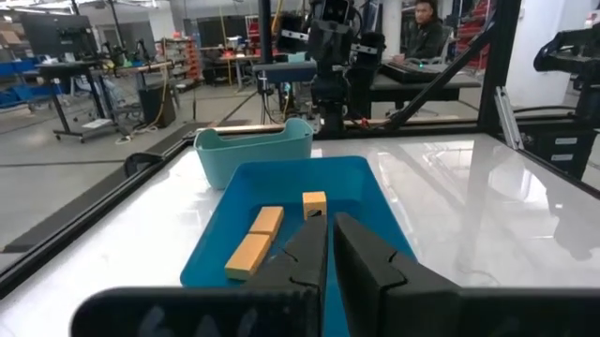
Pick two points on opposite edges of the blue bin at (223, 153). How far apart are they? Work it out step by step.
Real size ≈ 17.7 cm
Edges: (201, 163), (308, 125)
Apparent size = √((308 − 201)² + (163 − 125)²) = 114 px
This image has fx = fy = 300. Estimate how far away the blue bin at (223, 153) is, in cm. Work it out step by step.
Distance from the camera = focal length × real size ÷ apparent size = 300 × 17.7 ÷ 114 = 46.6 cm
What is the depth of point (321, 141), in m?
0.572
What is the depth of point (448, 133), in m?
0.564
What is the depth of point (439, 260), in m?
0.291
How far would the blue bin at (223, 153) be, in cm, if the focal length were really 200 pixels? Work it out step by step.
Distance from the camera = focal length × real size ÷ apparent size = 200 × 17.7 ÷ 114 = 31.1 cm
